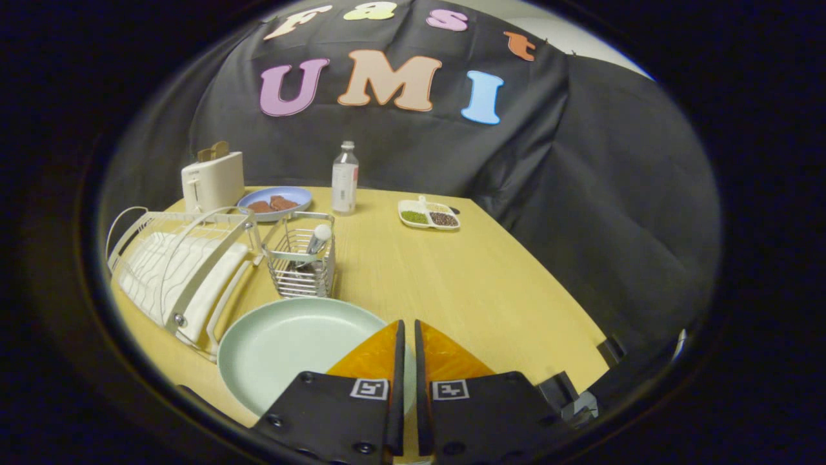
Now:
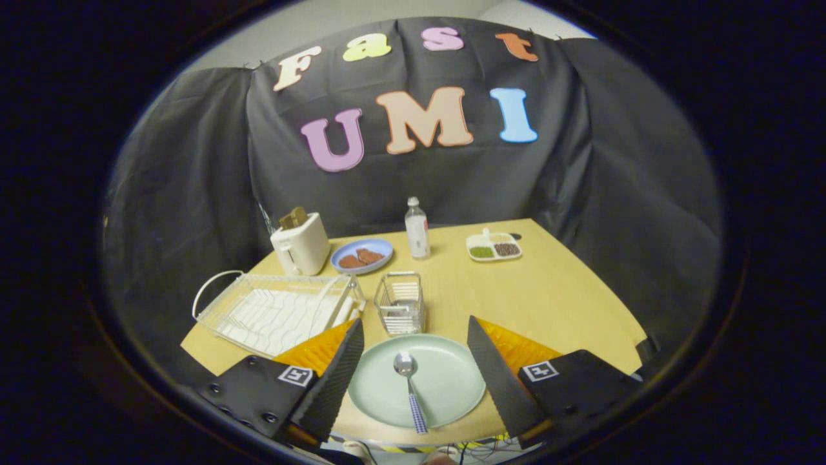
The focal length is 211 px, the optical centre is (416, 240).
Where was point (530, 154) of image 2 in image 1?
[486, 136]
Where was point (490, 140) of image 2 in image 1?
[450, 114]
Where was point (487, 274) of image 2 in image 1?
[418, 241]
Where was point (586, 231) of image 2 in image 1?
[525, 224]
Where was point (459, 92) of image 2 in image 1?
[437, 64]
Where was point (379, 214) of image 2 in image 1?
[310, 168]
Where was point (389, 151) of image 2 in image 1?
[339, 102]
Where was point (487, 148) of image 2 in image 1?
[444, 120]
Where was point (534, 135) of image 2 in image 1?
[496, 120]
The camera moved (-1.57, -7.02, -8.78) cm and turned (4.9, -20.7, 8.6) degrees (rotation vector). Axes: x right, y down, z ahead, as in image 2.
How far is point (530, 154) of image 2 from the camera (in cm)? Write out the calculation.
In image 1: (486, 136)
Lens distortion: too large to triangulate
Depth ≈ 71.6 cm
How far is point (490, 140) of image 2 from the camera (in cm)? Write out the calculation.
In image 1: (450, 114)
Lens distortion: too large to triangulate
Depth ≈ 71.5 cm
